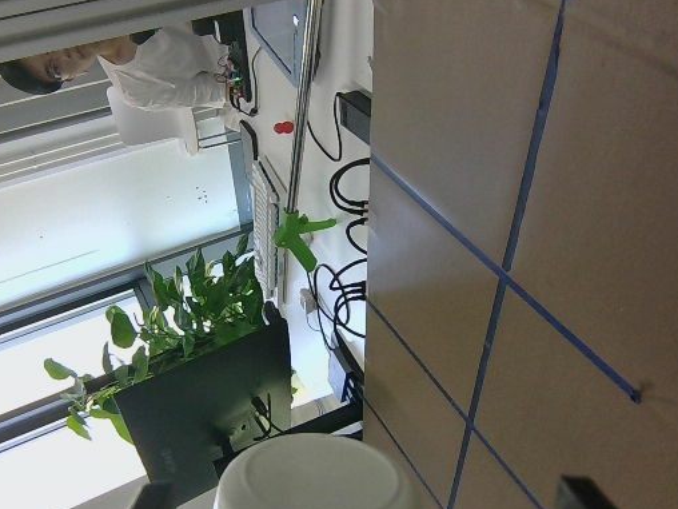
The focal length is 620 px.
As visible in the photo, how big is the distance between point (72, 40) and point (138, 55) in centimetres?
108.9

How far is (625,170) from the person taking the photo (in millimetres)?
420

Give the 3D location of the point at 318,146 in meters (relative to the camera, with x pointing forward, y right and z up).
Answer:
(1.040, -0.035, 0.180)

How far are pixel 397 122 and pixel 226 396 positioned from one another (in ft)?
2.193

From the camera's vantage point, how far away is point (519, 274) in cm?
55.9

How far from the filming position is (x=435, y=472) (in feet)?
2.889

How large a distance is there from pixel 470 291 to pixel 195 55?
113.9 centimetres

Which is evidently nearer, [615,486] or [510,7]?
[510,7]

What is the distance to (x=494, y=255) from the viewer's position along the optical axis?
1.911 feet

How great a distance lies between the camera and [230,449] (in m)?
1.238

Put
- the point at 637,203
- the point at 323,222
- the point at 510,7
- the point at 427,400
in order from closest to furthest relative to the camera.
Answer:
1. the point at 637,203
2. the point at 510,7
3. the point at 427,400
4. the point at 323,222

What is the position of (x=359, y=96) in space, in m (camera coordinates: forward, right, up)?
(0.850, 0.028, 0.214)

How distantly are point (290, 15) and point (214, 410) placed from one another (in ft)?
2.267

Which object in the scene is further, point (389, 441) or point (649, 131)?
point (389, 441)

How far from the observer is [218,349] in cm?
104.3

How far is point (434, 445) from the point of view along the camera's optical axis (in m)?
0.853

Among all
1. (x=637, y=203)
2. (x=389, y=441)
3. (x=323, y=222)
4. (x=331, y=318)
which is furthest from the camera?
(x=331, y=318)

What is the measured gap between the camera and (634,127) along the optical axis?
15.86 inches

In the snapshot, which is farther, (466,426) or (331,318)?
(331,318)

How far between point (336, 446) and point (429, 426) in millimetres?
695

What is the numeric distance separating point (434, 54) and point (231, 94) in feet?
2.706

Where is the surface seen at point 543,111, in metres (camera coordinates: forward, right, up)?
(0.469, 0.152, 0.106)

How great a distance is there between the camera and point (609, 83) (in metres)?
0.408
